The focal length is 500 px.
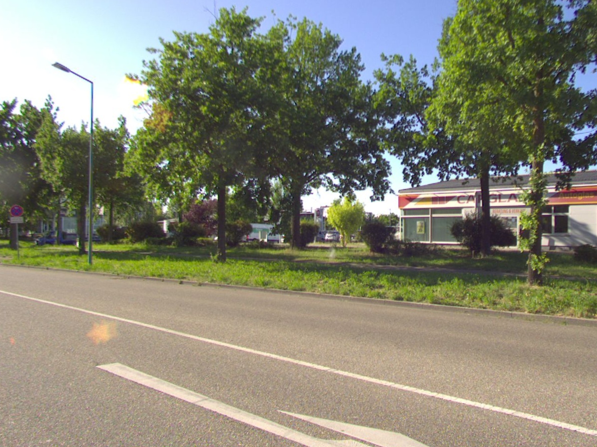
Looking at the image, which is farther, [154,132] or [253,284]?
[154,132]

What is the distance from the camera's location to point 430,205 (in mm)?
34902

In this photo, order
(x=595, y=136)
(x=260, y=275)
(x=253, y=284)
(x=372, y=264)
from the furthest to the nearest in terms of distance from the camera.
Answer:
(x=372, y=264) > (x=595, y=136) > (x=260, y=275) > (x=253, y=284)

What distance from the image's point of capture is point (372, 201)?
2875 cm

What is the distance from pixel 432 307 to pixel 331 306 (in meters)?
2.31

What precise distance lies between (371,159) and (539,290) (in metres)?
16.8

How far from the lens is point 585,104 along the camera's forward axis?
396 inches

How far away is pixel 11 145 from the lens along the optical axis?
121 ft

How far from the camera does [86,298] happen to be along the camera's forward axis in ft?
42.2

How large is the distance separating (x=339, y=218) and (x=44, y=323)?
3207cm

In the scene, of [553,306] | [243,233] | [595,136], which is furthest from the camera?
[243,233]

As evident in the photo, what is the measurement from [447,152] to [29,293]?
1571 cm

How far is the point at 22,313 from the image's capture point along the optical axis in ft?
33.4

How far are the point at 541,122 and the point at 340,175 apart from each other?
47.1 feet

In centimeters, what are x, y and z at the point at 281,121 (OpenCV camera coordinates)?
(-60, -391, 1968)

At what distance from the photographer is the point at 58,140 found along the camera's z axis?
93.1 ft

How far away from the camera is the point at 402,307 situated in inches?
441

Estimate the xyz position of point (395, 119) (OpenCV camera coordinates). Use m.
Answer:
(5.44, -5.66, 27.29)

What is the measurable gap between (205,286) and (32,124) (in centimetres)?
2505

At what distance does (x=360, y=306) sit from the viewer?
11.4 metres

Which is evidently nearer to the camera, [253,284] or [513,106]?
[513,106]

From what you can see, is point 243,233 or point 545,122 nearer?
point 545,122

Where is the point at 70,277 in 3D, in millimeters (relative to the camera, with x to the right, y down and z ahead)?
(-8733, 2030, 20155)
